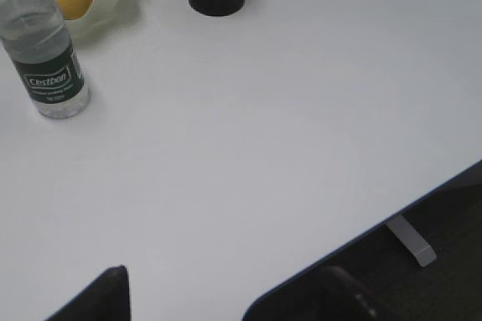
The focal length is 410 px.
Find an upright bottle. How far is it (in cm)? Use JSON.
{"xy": [44, 63], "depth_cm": 36.8}
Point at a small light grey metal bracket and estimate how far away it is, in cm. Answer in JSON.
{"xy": [411, 239], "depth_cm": 117.5}
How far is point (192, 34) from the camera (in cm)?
49.3
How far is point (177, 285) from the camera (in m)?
0.32
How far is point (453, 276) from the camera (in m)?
1.15
